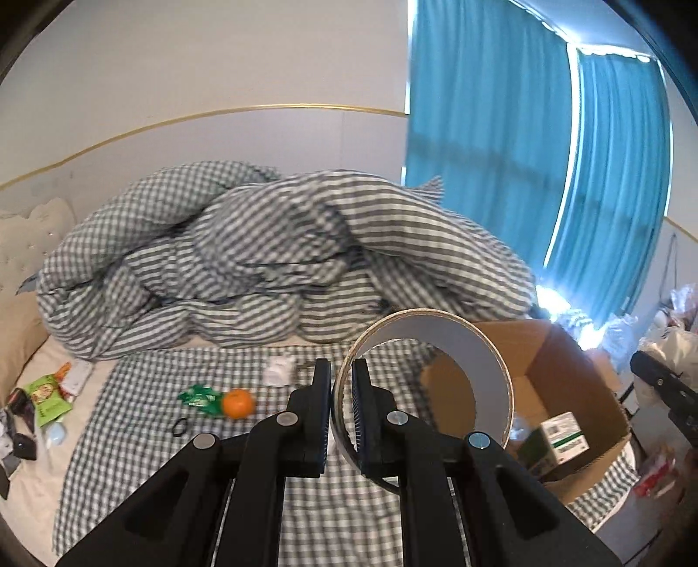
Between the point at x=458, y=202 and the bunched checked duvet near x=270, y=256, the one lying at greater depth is the point at x=458, y=202.
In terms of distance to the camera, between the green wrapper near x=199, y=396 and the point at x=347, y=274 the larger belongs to the point at x=347, y=274.
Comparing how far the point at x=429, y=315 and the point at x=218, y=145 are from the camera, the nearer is the point at x=429, y=315.
